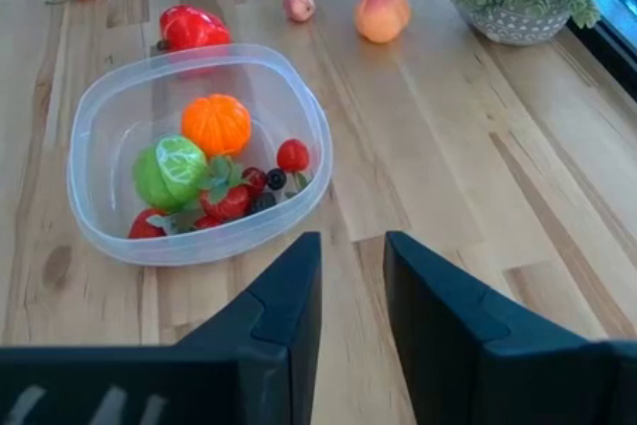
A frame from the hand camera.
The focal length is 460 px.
- Give the depth of the small red berry @ (x=293, y=150) relative to the camera.
- 13.1 inches.
- I'm trying to figure out if the small pink fruit @ (x=298, y=3) or the red pepper @ (x=191, y=28) is closer to the camera. Which?
- The red pepper sits closer.
- The red pepper @ (x=191, y=28) — real length?
- About 2.2 inches, I think.
